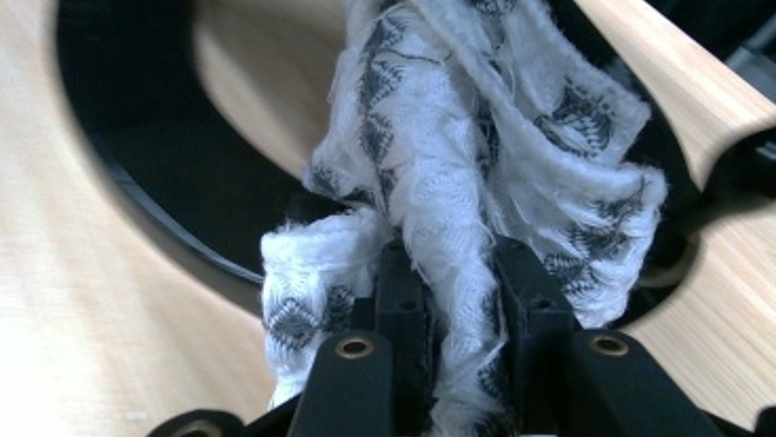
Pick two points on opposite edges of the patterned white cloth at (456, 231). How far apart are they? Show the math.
Real size ≈ 8.4 cm
Opposite edges: (305, 182), (632, 288)
Size in the image = √((632 − 305)² + (288 − 182)²) = 344 px
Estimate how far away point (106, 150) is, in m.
0.12
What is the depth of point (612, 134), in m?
0.10
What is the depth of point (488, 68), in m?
0.10
